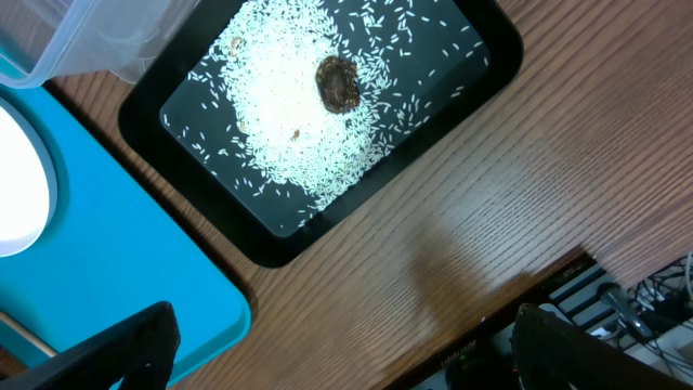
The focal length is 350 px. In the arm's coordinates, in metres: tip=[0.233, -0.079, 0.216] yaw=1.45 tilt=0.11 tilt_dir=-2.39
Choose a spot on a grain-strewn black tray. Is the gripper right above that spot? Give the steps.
Grain-strewn black tray: pixel (256, 220)
Spot straight below the gripper: (367, 143)
Offset right in the image: about -0.105 m
Offset up in the image: about -0.078 m
Image right, in the arm's axes = (cos(yaw), sin(yaw)) = (cos(1.45), sin(1.45)) = (0.121, 0.993)
Image up, in the arm's axes = (-sin(yaw), cos(yaw)) = (-0.993, 0.121)
Move = offset right * image right + offset up * image up = -0.105 * (0.121, 0.993) + (-0.078) * (-0.993, 0.121) = (0.065, -0.114) m
Target = tip + move = (0.233, -0.079) + (0.065, -0.114) = (0.298, -0.193) m
Length of the move = sqrt(0.065^2 + (-0.114)^2) = 0.131 m
Lined up (within 0.02 m)? 0.131 >= 0.02, so no
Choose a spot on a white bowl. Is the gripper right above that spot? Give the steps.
White bowl: pixel (27, 172)
Spot straight below the gripper: (367, 143)
Offset right in the image: about -0.332 m
Offset up in the image: about -0.037 m
Image right, in the arm's axes = (cos(yaw), sin(yaw)) = (cos(1.45), sin(1.45)) = (0.121, 0.993)
Image up, in the arm's axes = (-sin(yaw), cos(yaw)) = (-0.993, 0.121)
Move = offset right * image right + offset up * image up = -0.332 * (0.121, 0.993) + (-0.037) * (-0.993, 0.121) = (-0.003, -0.334) m
Target = tip + move = (0.233, -0.079) + (-0.003, -0.334) = (0.230, -0.413) m
Length of the move = sqrt((-0.003)^2 + (-0.334)^2) = 0.334 m
Lined up (within 0.02 m)? 0.334 >= 0.02, so no
